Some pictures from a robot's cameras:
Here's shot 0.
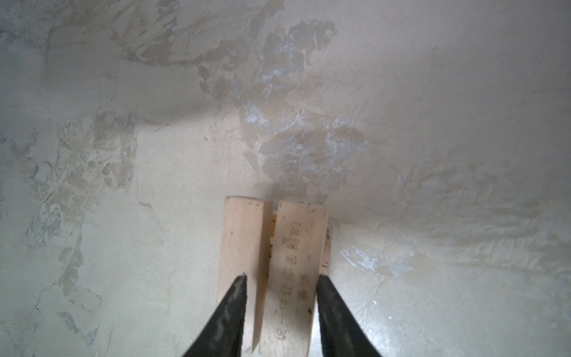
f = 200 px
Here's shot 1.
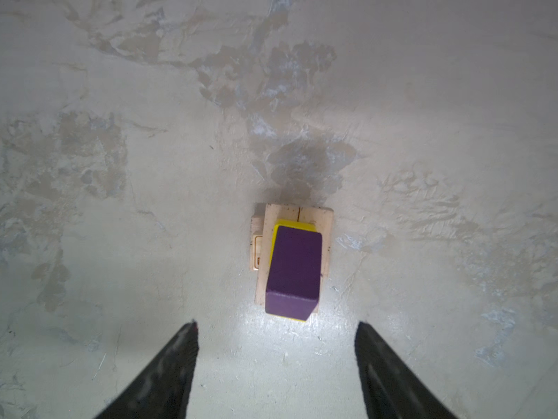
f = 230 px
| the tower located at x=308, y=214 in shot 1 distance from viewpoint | 17.2 cm. |
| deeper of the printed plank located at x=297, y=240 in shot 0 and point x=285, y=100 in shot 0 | Point x=285, y=100 in shot 0. |
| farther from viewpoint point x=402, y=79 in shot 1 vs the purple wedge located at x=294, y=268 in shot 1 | Point x=402, y=79 in shot 1. |
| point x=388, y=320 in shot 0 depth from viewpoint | 13.7 cm. |
